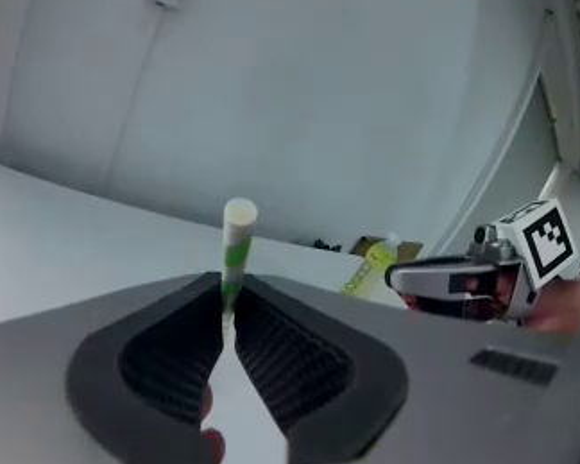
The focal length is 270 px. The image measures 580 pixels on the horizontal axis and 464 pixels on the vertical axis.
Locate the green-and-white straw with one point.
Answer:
[235,244]

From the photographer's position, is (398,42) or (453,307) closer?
(453,307)

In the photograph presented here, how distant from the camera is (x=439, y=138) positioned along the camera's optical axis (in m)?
1.12

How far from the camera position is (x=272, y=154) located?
29.66 inches

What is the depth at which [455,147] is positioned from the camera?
1.24 meters

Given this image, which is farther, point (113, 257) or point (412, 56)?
point (412, 56)

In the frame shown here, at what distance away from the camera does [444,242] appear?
178.7 cm

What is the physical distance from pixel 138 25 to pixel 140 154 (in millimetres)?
311

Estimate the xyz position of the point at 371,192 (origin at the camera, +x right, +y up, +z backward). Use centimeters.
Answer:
(32.7, 14.7, -108.8)

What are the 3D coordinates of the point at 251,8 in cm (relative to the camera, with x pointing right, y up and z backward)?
(-6.6, 50.2, -47.0)

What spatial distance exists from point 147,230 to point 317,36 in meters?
0.64

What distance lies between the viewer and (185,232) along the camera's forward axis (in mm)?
598

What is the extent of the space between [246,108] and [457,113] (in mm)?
1009

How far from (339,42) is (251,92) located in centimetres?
29.2

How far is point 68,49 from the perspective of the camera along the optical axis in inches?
13.59

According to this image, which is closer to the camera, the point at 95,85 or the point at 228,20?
the point at 95,85

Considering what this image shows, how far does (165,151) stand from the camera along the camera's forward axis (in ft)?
1.97

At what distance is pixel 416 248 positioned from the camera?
5.298 ft
